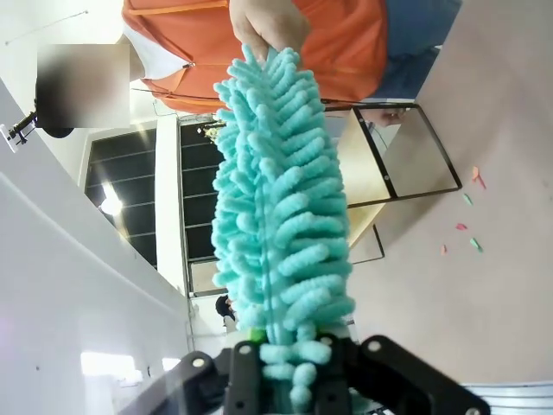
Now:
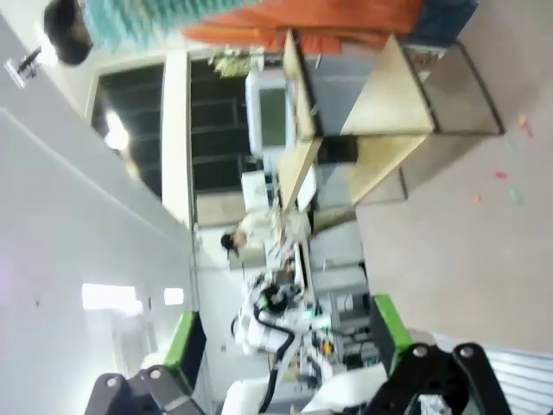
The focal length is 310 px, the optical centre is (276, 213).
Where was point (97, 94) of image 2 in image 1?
[90, 160]
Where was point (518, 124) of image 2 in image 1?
[472, 178]
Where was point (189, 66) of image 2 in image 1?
[179, 131]
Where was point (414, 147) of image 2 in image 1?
[375, 213]
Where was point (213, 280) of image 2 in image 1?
[210, 347]
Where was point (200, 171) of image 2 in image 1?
[193, 235]
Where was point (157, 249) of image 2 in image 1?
[154, 314]
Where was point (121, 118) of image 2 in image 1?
[114, 183]
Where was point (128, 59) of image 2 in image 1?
[119, 125]
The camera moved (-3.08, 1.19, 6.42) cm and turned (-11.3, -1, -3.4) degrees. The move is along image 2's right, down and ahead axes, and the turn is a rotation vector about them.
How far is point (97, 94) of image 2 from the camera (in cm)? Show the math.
Same point in image 1: (90, 160)
Lens distortion: too large to triangulate
Depth ≈ 587.8 cm
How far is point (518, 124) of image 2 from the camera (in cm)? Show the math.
Same point in image 1: (472, 178)
Lens distortion: too large to triangulate
Depth ≈ 37.2 cm
